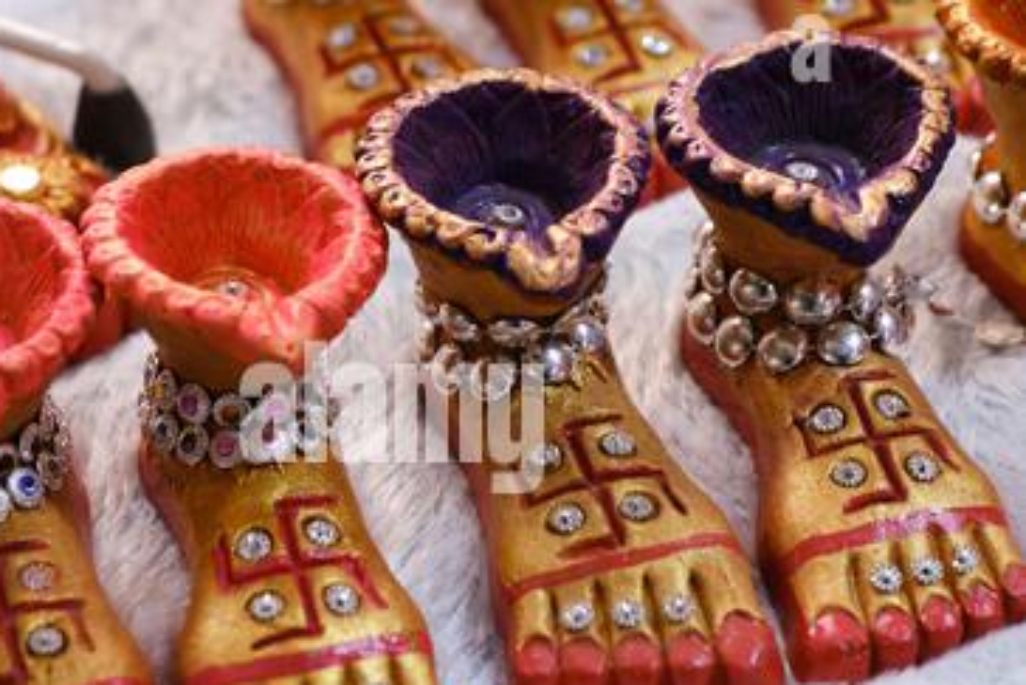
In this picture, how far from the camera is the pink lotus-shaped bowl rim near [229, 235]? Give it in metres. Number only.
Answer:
0.591
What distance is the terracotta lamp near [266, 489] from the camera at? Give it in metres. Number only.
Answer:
0.581
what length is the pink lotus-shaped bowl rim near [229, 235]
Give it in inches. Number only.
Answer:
2.3
